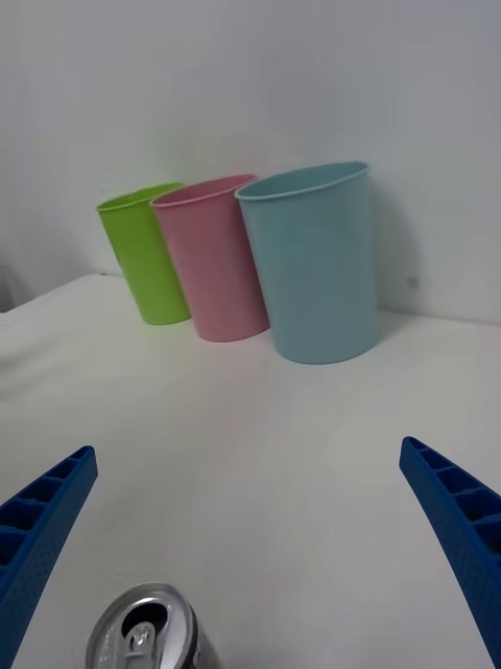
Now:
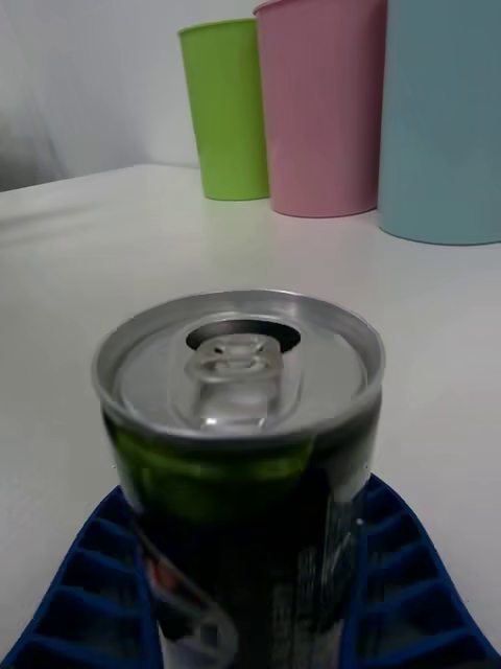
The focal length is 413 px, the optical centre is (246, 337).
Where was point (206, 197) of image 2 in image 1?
[143, 320]
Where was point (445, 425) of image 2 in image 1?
[289, 547]
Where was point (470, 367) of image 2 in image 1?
[312, 494]
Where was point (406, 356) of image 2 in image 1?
[275, 491]
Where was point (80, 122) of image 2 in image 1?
[25, 240]
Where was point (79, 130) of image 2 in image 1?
[25, 245]
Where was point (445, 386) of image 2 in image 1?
[294, 514]
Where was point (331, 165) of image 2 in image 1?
[231, 305]
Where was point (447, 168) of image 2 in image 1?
[304, 318]
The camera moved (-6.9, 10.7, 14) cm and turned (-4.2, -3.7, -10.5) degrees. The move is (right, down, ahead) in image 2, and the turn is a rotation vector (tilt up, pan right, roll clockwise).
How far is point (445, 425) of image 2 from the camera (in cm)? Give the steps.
Same point in image 1: (289, 547)
Lens distortion: small
Without the rotation = (289, 547) rotated by (4.2, 3.7, 10.5) degrees = (279, 518)
Disparity in x = 279 − 445 = -166 px
Pixels from centre = 279 − 246 = 33 px
Depth = (focal length × move right − pixels from centre × move ahead) ÷ disparity = (413 × (-6.9) − 33 × 14) ÷ (-166) = (-2849.7 − 462) ÷ (-166) = -3311.7 ÷ (-166) = 19.9 cm
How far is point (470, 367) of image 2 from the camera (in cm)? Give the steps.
Same point in image 1: (312, 494)
Lens distortion: small
Without the rotation = (312, 494) rotated by (4.2, 3.7, 10.5) degrees = (311, 473)
Disparity in x = 311 − 470 = -159 px
Pixels from centre = 311 − 246 = 65 px
Depth = (focal length × move right − pixels from centre × move ahead) ÷ disparity = (413 × (-6.9) − 65 × 14) ÷ (-159) = (-2849.7 − 910) ÷ (-159) = -3759.7 ÷ (-159) = 23.6 cm
